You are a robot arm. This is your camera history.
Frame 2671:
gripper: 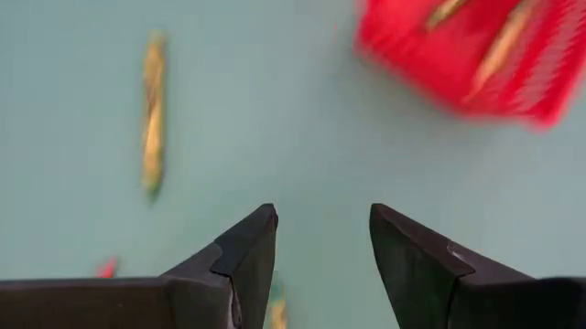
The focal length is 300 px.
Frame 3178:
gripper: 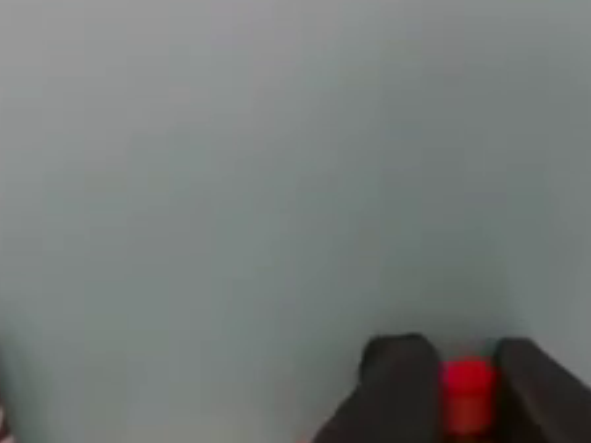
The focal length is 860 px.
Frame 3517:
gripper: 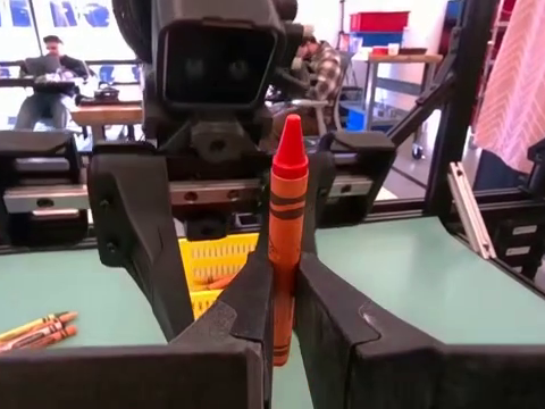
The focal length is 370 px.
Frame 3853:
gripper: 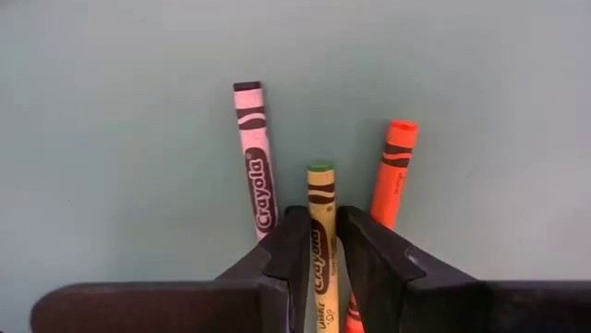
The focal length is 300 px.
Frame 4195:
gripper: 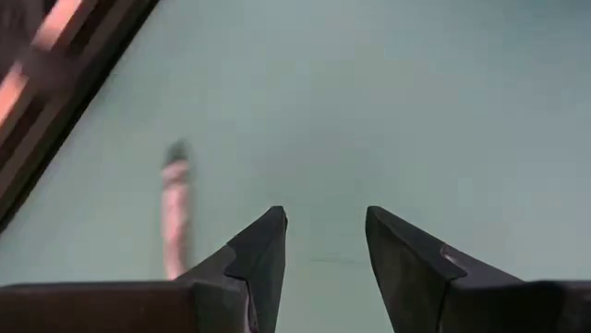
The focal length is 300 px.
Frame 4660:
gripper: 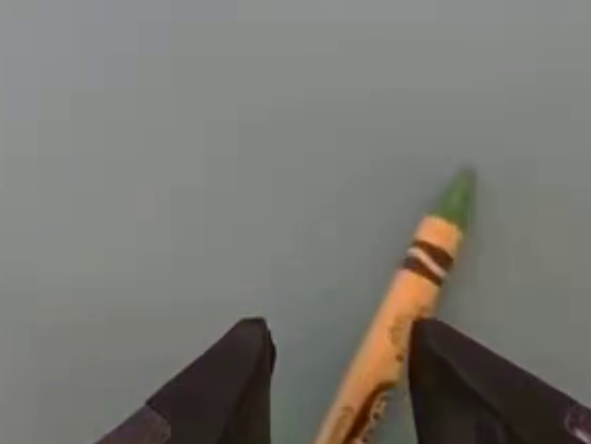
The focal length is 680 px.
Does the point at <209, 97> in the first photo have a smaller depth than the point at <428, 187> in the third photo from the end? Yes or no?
No

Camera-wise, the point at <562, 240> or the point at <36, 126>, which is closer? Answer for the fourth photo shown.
The point at <36, 126>

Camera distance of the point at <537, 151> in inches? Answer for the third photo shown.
~27.1 inches

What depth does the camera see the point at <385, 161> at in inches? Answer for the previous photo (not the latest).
~6.7 inches

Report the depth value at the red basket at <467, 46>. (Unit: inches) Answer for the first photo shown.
~8.0 inches

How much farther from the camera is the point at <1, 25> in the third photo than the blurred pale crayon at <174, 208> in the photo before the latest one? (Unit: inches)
116.0 inches

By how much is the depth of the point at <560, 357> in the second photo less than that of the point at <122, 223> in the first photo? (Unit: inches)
2.0 inches

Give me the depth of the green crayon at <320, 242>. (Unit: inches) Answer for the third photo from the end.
~3.9 inches

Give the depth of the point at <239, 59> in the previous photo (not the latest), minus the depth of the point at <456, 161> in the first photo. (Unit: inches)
-1.6 inches

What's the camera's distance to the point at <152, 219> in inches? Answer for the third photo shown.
~5.7 inches

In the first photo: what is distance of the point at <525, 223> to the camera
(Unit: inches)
~8.5 inches

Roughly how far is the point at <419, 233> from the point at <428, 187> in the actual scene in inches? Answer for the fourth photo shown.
~0.7 inches

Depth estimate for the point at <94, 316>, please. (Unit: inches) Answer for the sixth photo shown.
~5.8 inches

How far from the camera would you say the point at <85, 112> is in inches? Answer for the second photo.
~4.1 inches

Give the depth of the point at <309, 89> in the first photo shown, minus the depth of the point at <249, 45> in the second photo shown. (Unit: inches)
3.5 inches

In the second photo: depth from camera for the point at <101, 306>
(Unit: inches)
~4.3 inches

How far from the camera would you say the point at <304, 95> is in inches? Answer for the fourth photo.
~3.5 inches

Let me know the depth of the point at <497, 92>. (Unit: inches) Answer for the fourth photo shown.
~3.5 inches

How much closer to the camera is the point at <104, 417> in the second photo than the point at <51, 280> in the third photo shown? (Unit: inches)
13.4 inches

